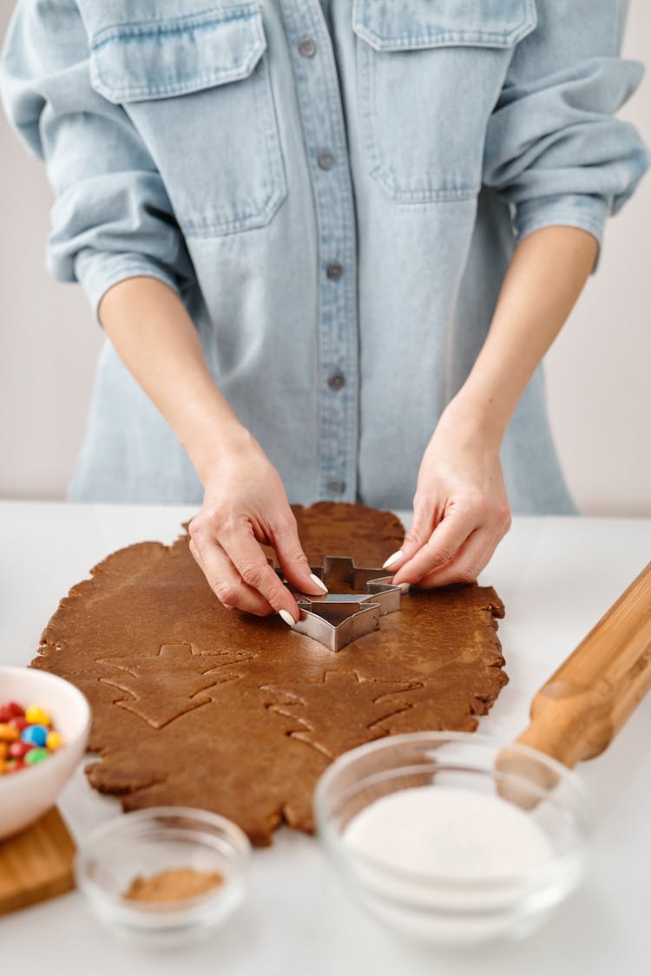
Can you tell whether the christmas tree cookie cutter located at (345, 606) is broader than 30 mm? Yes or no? yes
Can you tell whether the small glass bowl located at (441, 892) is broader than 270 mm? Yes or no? no
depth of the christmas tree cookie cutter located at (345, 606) Its depth is about 1038 mm.
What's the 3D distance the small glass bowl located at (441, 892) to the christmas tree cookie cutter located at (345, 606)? Roughly 339 mm.
